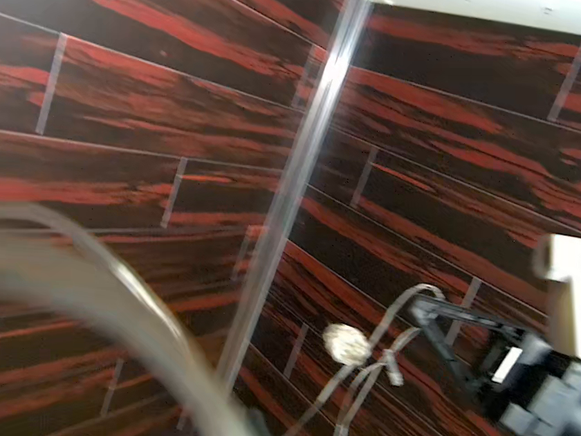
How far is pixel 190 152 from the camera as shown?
0.69 m

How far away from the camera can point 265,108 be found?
781 mm

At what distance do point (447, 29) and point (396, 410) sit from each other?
57.4 cm

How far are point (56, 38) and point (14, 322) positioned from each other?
34.4cm

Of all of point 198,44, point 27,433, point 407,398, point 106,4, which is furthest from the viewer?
point 407,398

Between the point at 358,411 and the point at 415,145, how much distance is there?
1.409 ft

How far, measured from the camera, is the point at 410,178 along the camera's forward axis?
79.7 centimetres

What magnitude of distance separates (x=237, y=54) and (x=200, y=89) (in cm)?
8.1

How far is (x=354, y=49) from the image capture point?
2.802 ft

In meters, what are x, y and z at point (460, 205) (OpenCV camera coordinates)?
(0.249, -0.023, 0.754)

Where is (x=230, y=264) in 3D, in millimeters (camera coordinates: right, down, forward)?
(-119, 80, 889)

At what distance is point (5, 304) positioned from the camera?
1.791 feet

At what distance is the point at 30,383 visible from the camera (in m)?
0.63

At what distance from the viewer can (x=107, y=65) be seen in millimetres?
516

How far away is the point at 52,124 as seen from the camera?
493 mm

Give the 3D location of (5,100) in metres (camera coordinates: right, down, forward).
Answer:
(-0.301, -0.116, 0.440)

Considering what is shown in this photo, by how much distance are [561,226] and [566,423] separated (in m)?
0.41

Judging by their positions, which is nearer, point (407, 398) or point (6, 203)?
point (6, 203)

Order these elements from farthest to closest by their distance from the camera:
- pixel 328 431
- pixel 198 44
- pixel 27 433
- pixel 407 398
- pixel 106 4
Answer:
1. pixel 328 431
2. pixel 407 398
3. pixel 27 433
4. pixel 198 44
5. pixel 106 4

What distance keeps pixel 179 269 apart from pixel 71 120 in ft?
1.10

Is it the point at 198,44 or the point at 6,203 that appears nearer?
the point at 6,203

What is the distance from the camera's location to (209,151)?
0.72 meters

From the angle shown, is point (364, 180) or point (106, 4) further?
point (364, 180)
